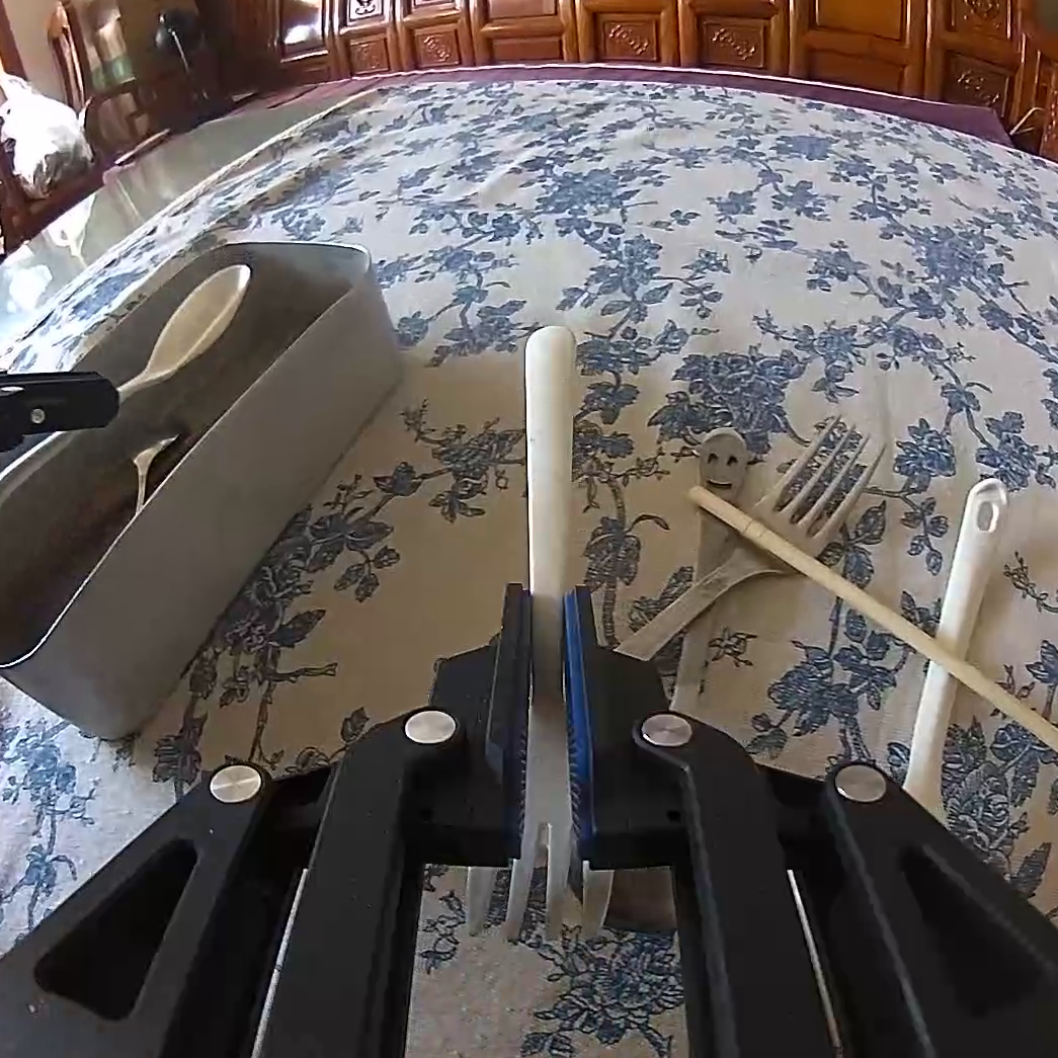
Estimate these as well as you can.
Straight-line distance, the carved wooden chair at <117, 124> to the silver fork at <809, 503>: 195 centimetres.
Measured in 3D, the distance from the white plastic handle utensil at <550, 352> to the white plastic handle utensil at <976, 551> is 14 centimetres.
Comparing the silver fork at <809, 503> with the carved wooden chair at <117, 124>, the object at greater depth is the carved wooden chair.
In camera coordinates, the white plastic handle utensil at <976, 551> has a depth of 16 centimetres.
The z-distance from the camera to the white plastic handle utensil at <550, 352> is 14 centimetres.
